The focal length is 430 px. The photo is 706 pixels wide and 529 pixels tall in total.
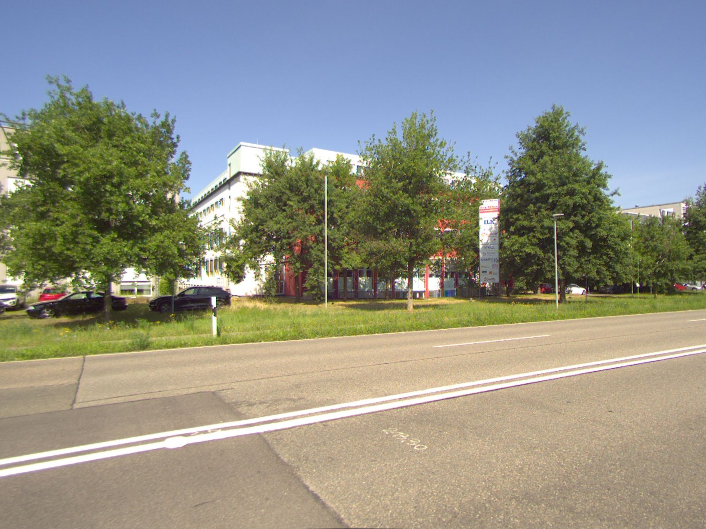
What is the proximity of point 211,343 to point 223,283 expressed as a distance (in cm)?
4159

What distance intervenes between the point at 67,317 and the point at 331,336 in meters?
16.4

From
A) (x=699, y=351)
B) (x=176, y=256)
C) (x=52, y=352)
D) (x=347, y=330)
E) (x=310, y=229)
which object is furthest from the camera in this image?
(x=310, y=229)

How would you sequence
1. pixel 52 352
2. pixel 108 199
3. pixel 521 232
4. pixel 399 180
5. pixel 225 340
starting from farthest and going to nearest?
1. pixel 521 232
2. pixel 399 180
3. pixel 108 199
4. pixel 225 340
5. pixel 52 352

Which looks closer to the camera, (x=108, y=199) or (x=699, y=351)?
(x=699, y=351)

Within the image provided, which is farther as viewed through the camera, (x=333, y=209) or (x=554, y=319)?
(x=333, y=209)

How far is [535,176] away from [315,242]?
16825 millimetres

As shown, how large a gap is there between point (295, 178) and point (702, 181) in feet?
154

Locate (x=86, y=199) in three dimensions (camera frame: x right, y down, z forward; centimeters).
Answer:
(-948, -220, 1562)

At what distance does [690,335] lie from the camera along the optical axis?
10.1 metres

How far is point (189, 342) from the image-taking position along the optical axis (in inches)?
400

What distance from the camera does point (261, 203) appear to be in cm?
3586

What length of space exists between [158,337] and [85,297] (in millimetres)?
16244

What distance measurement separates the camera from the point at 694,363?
22.8 ft

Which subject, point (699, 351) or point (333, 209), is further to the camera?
point (333, 209)

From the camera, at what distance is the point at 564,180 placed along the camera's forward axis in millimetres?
30028

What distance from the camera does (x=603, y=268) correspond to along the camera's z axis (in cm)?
2956

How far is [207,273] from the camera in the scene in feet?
195

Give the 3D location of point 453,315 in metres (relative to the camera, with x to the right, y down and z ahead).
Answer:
(3.84, 1.88, 16.53)

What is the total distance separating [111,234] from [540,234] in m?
26.9

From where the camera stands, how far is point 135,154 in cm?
1692

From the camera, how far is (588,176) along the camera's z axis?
2990 centimetres

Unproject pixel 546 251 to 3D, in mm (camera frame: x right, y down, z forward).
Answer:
(13507, -882, 30094)
